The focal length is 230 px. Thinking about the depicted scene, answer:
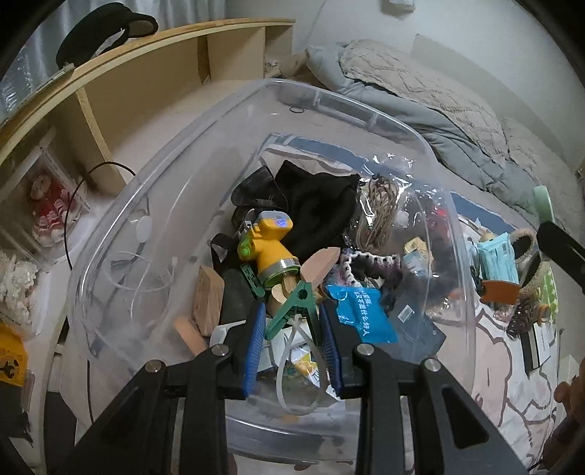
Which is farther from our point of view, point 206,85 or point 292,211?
point 206,85

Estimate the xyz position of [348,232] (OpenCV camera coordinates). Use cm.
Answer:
(7.7, -2.5, 29.4)

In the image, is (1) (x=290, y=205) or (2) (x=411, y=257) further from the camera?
(2) (x=411, y=257)

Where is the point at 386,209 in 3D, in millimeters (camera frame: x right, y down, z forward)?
(129, -56, 280)

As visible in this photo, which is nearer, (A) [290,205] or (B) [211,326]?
(B) [211,326]

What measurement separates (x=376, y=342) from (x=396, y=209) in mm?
186

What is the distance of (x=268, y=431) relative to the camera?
21.1 cm

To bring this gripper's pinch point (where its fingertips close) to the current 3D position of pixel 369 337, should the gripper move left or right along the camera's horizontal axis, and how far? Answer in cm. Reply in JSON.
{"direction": "right", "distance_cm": 7.1}

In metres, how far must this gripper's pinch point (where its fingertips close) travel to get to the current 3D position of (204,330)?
0.12

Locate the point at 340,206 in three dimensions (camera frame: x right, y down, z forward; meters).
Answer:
(0.066, -0.058, 0.287)

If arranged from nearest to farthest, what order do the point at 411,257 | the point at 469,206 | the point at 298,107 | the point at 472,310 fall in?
the point at 472,310 < the point at 298,107 < the point at 411,257 < the point at 469,206

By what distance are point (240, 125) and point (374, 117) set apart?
0.20 metres

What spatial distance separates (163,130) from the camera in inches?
19.23

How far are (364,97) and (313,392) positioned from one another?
718 mm

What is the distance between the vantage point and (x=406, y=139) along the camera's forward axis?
10.96 inches

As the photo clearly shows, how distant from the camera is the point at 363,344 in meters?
0.08

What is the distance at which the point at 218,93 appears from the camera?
627 millimetres

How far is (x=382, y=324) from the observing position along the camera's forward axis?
0.632 feet

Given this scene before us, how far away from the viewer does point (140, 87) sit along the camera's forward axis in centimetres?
42.6

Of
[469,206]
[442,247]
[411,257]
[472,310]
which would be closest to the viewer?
[472,310]

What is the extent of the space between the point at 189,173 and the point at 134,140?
0.51 metres

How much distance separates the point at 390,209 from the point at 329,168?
0.21m

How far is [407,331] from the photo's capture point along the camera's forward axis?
260mm

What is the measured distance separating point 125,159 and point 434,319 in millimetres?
756

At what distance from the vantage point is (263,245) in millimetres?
248

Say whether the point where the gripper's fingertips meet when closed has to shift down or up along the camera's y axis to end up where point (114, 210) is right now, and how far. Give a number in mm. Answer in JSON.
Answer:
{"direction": "up", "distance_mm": 60}

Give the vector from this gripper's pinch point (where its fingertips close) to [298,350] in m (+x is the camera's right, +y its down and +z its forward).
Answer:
(0.008, 0.062, 0.072)
